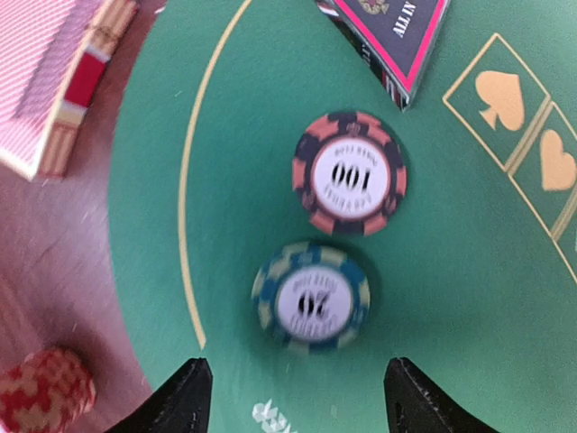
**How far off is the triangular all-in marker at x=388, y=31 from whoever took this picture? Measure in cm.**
about 9.9 cm

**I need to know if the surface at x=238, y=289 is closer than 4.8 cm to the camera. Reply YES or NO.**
NO

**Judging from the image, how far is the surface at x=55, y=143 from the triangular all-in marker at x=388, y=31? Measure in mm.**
about 144 mm

